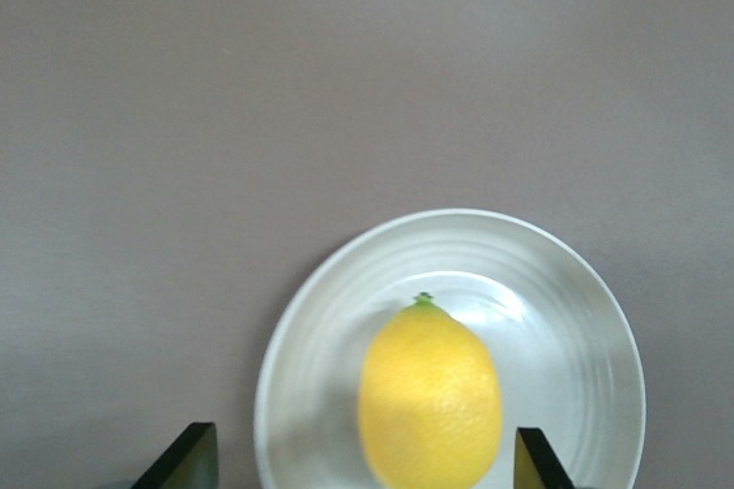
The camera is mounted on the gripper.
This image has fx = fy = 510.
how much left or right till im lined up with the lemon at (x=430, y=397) I'd say 2.2 cm to the right.
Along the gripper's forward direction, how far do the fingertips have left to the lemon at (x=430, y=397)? Something like 3.0 cm.
